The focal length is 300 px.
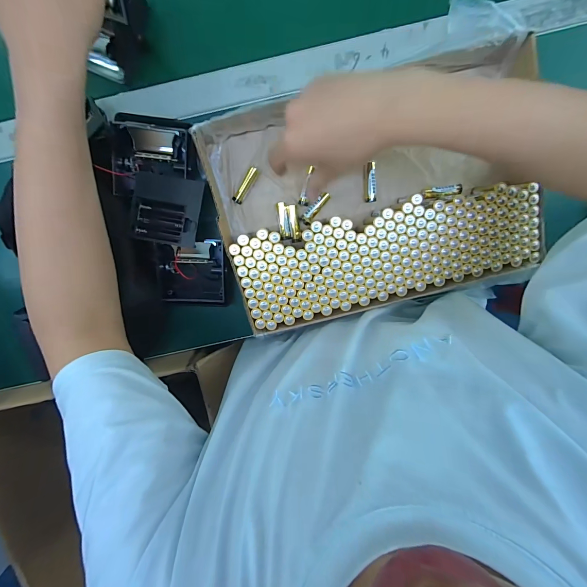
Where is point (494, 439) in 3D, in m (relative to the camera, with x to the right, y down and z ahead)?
(0.125, 0.091, 0.189)

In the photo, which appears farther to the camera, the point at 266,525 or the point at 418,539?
the point at 266,525

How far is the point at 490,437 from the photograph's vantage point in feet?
0.623

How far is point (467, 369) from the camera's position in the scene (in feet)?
0.763

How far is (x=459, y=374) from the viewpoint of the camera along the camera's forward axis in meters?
0.232

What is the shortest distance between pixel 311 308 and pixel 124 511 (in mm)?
263

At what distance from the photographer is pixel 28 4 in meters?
0.232

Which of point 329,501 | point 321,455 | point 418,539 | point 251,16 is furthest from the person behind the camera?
point 251,16

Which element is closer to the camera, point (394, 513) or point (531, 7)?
point (394, 513)

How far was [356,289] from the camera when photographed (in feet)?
1.261

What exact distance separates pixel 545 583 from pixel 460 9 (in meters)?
0.486

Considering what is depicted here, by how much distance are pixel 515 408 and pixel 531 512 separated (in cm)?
5.8

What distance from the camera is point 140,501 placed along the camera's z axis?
0.215 m

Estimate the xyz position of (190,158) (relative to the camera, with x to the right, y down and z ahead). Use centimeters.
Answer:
(-12.1, -15.9, 35.7)

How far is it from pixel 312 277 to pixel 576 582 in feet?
1.000

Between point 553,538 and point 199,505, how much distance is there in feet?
0.698

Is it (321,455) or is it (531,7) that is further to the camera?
(531,7)

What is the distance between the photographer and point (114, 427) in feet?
0.800

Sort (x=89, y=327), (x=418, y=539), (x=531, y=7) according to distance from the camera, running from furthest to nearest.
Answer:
(x=531, y=7), (x=89, y=327), (x=418, y=539)

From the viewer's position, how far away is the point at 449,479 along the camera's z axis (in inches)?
6.98

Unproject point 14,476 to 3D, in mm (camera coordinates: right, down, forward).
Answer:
(-457, 298, 494)

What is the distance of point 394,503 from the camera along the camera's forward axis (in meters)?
0.173

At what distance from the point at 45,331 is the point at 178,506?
20.1cm
